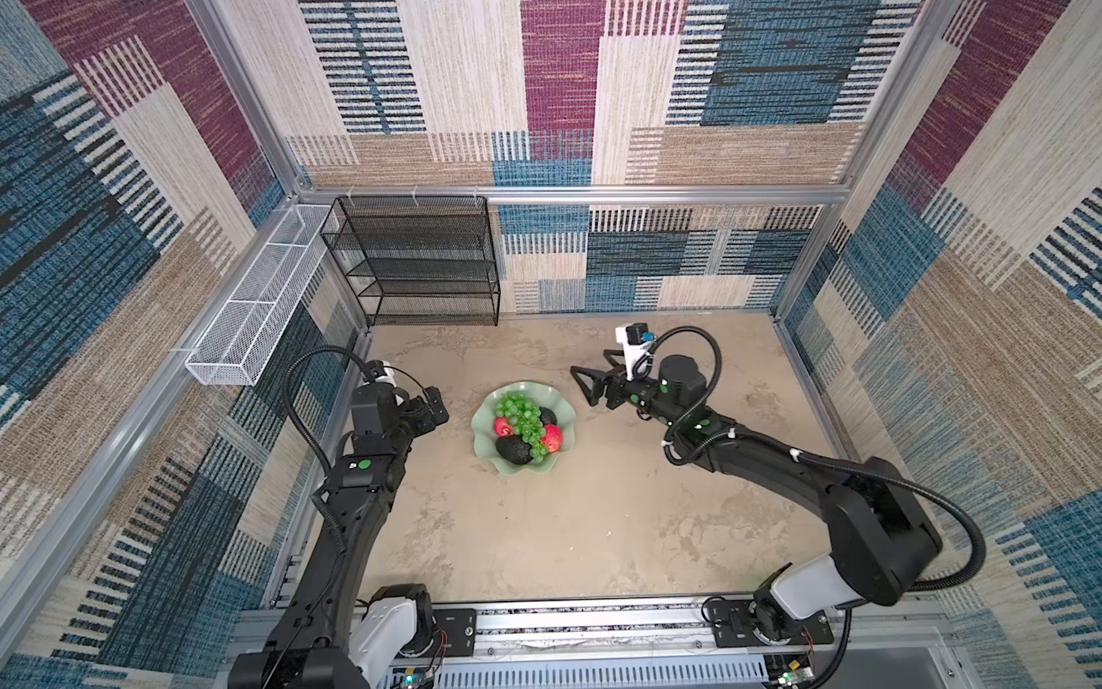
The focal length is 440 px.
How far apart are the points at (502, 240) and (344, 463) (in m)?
0.690
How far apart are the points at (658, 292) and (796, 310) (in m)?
0.381
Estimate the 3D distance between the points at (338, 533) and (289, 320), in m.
0.443
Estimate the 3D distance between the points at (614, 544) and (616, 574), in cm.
5.6
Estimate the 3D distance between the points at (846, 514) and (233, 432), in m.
0.924
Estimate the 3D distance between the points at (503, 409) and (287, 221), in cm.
59.2
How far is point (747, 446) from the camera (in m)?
0.583
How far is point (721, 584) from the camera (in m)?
0.798
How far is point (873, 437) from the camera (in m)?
0.923
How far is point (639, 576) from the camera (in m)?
0.806
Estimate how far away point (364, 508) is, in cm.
51.7
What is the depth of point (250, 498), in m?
0.811
